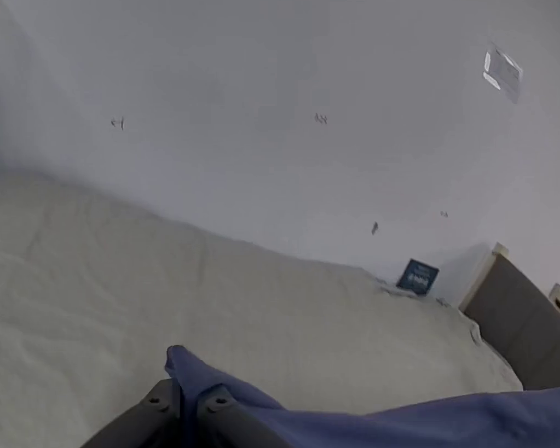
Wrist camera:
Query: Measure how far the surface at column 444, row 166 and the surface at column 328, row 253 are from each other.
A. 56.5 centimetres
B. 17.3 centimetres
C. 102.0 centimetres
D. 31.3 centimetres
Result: A. 56.5 centimetres
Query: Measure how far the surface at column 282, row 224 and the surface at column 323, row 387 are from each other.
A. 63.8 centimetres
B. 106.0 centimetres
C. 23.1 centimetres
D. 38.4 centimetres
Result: A. 63.8 centimetres
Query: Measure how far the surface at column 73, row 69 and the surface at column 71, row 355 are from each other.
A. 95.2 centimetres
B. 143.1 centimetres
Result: A. 95.2 centimetres
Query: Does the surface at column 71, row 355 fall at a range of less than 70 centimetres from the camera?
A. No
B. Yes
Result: B. Yes
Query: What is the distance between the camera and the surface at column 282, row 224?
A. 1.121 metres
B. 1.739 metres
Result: A. 1.121 metres
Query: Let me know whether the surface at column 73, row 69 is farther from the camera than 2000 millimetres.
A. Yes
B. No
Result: B. No
